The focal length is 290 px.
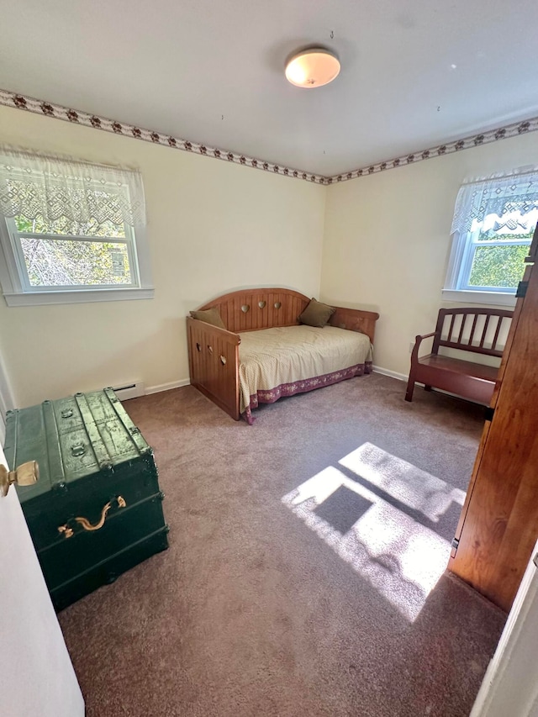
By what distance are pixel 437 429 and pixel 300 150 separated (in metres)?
2.95

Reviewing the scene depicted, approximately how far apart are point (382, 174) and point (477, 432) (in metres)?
2.86

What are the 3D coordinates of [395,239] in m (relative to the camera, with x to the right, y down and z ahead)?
(1.43, -1.34, 3.33)

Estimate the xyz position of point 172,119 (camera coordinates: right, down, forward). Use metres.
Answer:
(-0.77, -1.91, 2.36)

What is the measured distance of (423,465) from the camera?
2.05 meters

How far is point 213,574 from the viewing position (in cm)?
132

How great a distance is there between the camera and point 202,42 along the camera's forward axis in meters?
1.54

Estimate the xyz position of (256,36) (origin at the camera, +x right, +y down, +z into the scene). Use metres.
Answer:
(-0.06, -1.64, 1.50)

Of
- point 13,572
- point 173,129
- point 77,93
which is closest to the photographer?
point 13,572

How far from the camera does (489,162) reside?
8.41ft

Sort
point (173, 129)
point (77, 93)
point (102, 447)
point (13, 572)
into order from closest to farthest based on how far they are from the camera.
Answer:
point (13, 572) < point (102, 447) < point (77, 93) < point (173, 129)

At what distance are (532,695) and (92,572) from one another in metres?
1.42

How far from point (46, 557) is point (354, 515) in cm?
142

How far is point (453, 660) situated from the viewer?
1038 millimetres

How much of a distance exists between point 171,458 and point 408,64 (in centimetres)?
284

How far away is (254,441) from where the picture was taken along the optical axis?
7.53 feet

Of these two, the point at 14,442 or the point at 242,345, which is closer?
the point at 14,442

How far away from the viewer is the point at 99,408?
5.27ft

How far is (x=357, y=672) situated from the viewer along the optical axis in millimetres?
1009

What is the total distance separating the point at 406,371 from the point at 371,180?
89.5 inches

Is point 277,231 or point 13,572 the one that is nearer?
point 13,572

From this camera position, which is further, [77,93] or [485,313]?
[485,313]

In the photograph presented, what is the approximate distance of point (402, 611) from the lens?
118cm
